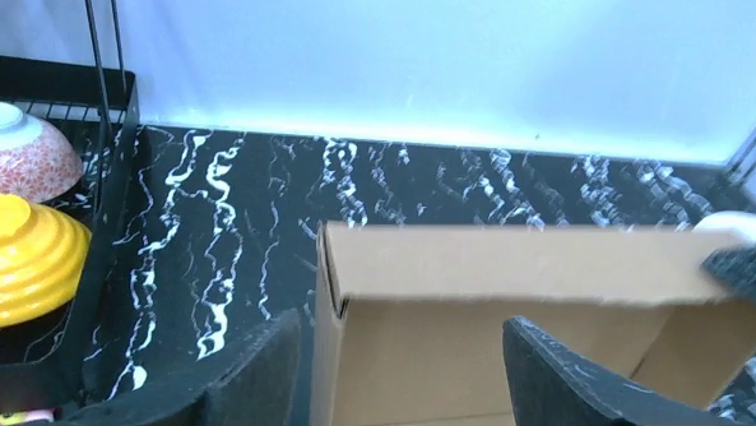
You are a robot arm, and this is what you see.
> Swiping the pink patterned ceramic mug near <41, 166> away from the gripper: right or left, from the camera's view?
left
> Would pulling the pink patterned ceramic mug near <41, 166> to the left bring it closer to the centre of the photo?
no
